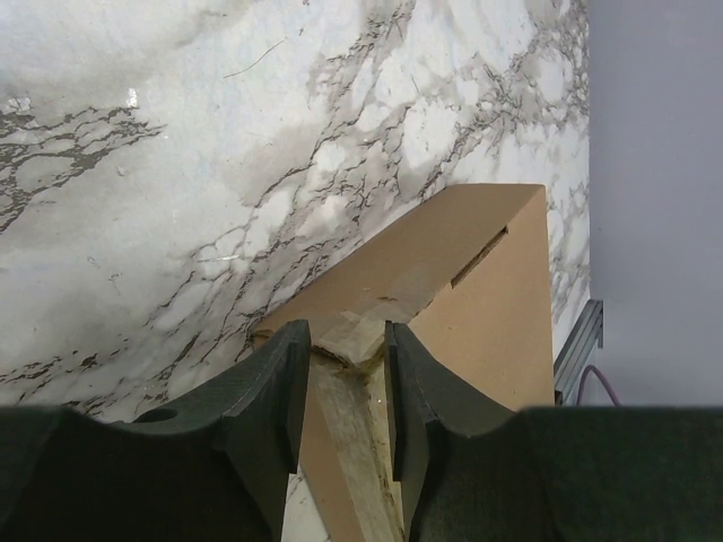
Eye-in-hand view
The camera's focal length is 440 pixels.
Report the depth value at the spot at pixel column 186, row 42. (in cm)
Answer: 15.0
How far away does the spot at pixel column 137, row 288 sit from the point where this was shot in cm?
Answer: 14.6
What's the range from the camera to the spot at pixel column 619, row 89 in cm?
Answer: 54.6
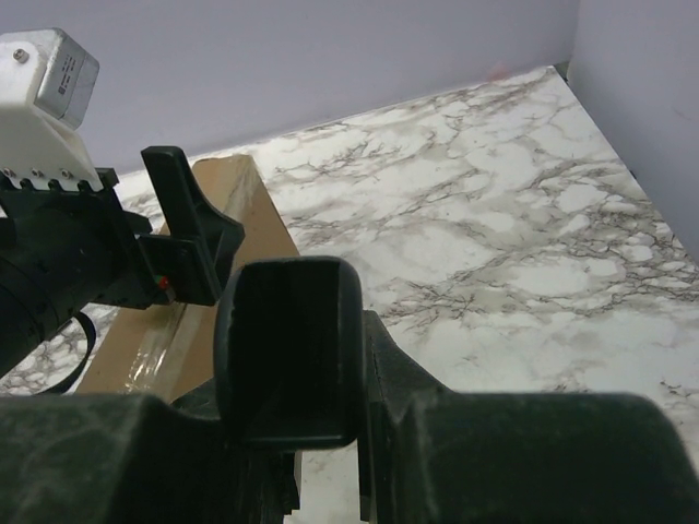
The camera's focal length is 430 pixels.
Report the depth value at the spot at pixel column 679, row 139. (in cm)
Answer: 46.7
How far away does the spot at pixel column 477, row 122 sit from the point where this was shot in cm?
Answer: 63.7
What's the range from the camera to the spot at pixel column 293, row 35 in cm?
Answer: 61.2
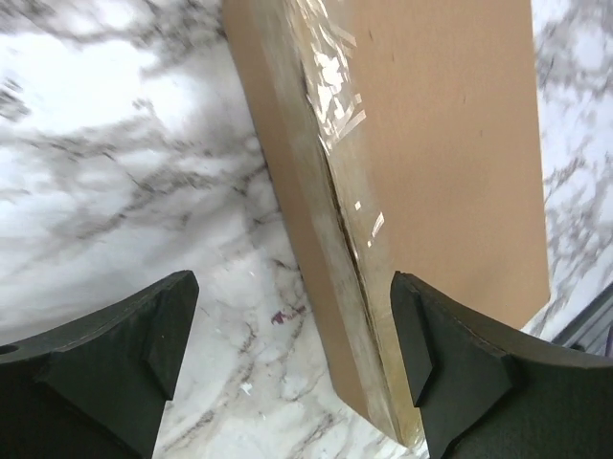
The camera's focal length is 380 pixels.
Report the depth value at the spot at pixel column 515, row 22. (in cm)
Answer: 22.4
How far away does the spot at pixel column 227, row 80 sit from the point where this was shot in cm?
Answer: 19.7
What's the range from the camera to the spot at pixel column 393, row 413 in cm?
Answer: 21.3
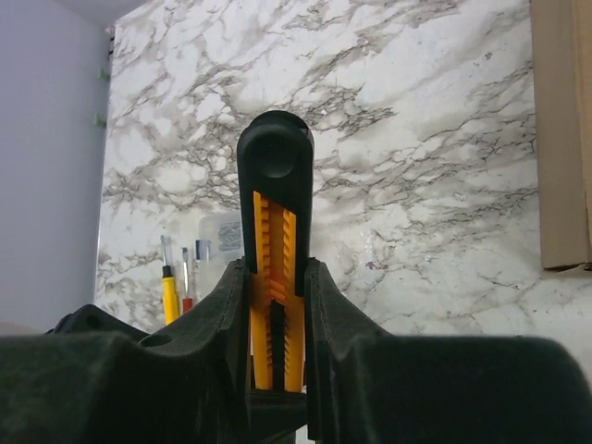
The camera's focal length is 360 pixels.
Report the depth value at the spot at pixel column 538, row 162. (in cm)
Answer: 32.2
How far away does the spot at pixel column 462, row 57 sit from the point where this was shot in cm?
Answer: 37.4
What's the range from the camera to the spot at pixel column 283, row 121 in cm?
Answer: 11.3
